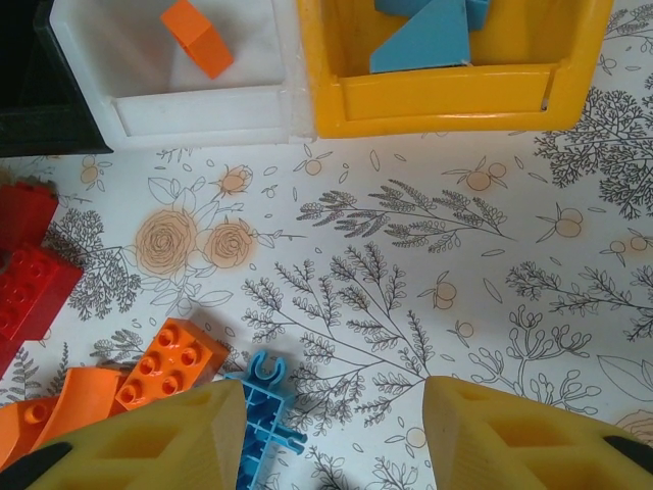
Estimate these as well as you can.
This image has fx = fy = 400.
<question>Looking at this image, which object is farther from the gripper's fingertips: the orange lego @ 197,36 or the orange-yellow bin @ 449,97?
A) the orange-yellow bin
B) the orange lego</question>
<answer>B)</answer>
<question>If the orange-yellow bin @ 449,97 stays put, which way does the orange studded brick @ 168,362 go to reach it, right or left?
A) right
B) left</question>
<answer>A)</answer>
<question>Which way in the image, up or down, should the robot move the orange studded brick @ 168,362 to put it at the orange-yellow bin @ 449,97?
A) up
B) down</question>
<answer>A)</answer>
